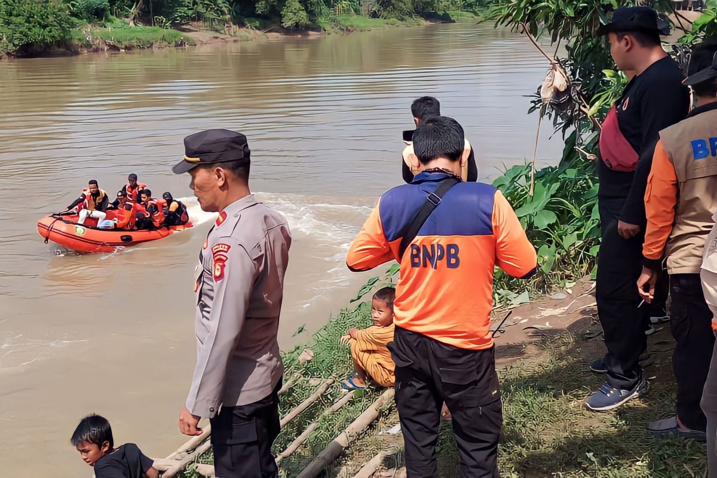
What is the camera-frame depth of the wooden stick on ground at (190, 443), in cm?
441.8
